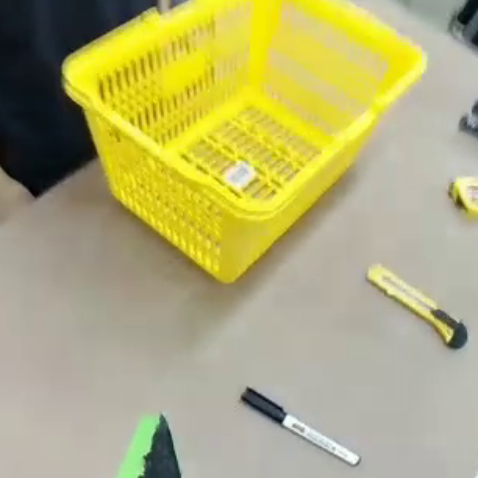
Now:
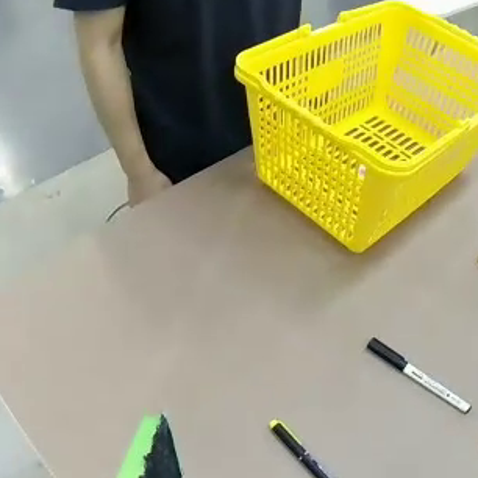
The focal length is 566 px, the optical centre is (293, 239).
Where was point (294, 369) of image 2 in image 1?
hidden
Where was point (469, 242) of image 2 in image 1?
[358, 254]
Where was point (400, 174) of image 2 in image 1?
[263, 217]
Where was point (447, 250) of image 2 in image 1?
[331, 268]
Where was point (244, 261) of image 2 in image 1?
[99, 303]
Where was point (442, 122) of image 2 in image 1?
[326, 113]
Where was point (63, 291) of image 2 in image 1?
out of view
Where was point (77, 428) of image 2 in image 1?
out of view
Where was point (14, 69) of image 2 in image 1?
out of view
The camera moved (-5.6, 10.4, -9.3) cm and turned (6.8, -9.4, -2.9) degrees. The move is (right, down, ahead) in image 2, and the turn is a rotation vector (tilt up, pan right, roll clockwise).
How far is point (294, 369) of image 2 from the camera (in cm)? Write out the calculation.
Match in image 1: hidden, so can't triangulate
Depth by eye ≈ 60.2 cm
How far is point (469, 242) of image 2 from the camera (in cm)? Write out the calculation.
Match in image 1: (358, 254)
Lens distortion: too large to triangulate
Depth by eye ≈ 75.8 cm
